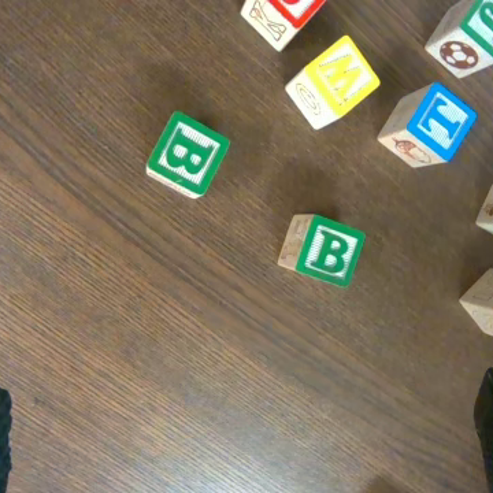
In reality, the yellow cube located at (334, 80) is 4.1cm wide.
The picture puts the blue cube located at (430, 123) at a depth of 22.5cm.
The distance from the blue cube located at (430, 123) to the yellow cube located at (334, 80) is 5.5cm.
